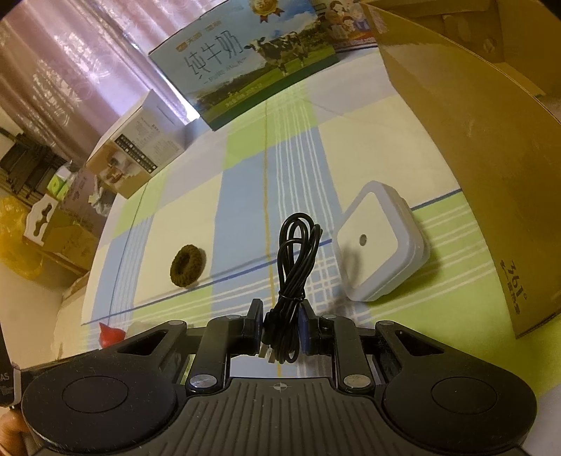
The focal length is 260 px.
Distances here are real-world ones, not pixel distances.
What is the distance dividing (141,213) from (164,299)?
0.22 metres

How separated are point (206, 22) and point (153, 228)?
1.123 ft

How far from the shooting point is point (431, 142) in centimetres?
21.4

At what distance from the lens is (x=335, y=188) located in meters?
0.24

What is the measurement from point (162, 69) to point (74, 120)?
4.649ft

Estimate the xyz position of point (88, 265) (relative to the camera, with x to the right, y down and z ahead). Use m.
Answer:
(-0.955, 0.111, 1.051)

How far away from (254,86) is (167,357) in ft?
1.48

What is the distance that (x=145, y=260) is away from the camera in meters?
0.35

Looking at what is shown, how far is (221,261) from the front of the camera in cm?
26.8

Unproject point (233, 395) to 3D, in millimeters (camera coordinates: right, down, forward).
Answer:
(-11, 35, 52)

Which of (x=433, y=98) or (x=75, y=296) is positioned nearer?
(x=433, y=98)

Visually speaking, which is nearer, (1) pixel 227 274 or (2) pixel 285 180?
(1) pixel 227 274

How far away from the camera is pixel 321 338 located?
9.3cm

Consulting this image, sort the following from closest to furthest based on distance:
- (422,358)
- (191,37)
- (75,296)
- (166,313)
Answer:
(422,358), (166,313), (191,37), (75,296)

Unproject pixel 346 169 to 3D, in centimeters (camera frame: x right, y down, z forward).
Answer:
(6.6, -7.3, 25.0)

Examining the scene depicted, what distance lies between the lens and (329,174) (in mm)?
257

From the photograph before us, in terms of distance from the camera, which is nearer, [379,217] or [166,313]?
[379,217]

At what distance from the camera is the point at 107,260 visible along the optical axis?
1.379ft

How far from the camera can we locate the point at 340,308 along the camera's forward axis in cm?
18.5

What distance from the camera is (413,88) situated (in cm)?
19.6

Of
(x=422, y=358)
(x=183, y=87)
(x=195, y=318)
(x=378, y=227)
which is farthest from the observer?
(x=183, y=87)

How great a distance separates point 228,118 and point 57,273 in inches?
56.15

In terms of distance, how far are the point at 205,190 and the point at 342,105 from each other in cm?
22.3
